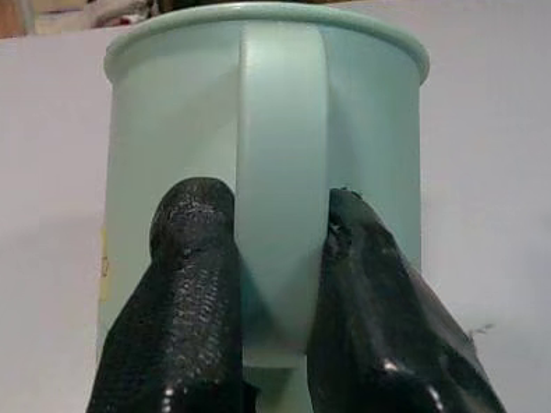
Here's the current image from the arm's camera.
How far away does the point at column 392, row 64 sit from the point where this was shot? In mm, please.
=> approx. 119 millimetres
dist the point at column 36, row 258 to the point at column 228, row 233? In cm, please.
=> approx. 18.5 centimetres
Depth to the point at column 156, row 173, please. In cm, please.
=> approx. 10.8 centimetres
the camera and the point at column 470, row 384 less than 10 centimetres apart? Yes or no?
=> yes
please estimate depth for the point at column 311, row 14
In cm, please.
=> approx. 10.2 centimetres
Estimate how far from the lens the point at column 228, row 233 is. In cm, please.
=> approx. 7.8 centimetres
